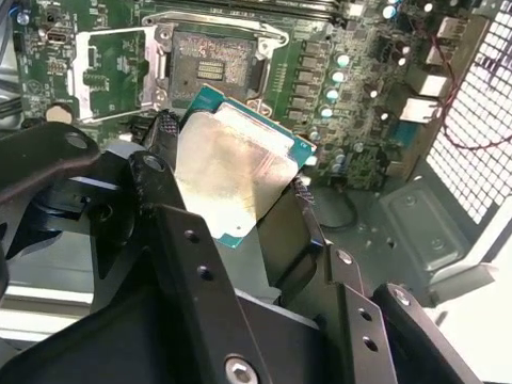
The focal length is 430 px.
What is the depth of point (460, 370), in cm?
9.0
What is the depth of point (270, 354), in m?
0.077
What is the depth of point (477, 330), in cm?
24.9
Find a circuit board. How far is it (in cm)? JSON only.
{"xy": [293, 26], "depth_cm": 29.1}
